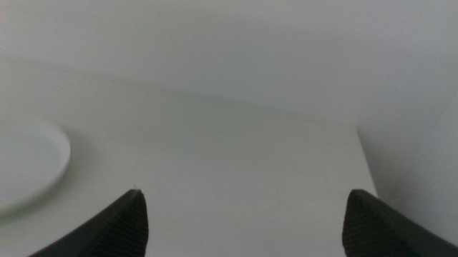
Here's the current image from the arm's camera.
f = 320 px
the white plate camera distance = 45.0 cm
